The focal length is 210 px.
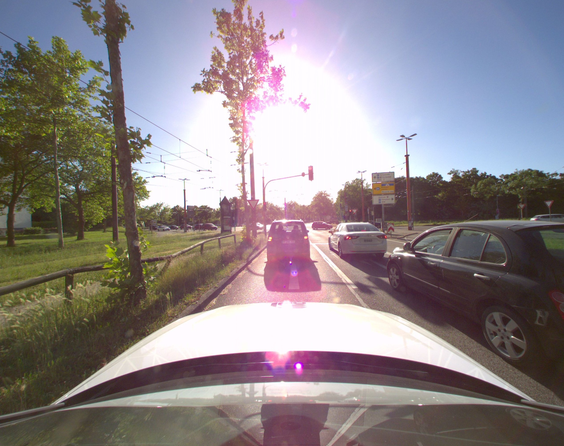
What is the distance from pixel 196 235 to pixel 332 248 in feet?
66.6

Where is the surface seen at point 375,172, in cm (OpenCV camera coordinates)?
(973, -516, 2204)

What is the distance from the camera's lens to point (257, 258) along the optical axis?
9112mm

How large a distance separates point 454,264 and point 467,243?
1.34ft

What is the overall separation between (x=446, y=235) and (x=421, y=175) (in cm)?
7856

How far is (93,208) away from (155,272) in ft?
110

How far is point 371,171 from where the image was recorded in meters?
22.1

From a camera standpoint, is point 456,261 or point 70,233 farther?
point 70,233

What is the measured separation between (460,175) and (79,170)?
8307 centimetres

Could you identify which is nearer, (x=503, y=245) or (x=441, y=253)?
(x=503, y=245)

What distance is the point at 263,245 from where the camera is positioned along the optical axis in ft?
42.0

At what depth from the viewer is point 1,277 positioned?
6.33 metres

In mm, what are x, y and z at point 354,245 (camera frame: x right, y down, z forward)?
(2742, 860, 8122)

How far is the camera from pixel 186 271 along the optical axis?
5438 mm

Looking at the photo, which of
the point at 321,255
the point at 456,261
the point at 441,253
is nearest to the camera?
the point at 456,261

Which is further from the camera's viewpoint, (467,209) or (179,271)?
(467,209)

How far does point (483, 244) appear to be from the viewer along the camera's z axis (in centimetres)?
302

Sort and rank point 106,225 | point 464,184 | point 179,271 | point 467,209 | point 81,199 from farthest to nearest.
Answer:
point 464,184, point 467,209, point 106,225, point 81,199, point 179,271

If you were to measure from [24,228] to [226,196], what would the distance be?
132 ft

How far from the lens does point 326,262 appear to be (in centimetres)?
795

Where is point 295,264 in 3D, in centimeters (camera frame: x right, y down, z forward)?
(49, 147, 769)

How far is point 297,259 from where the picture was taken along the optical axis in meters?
8.32

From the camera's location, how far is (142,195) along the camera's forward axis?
95.9 feet
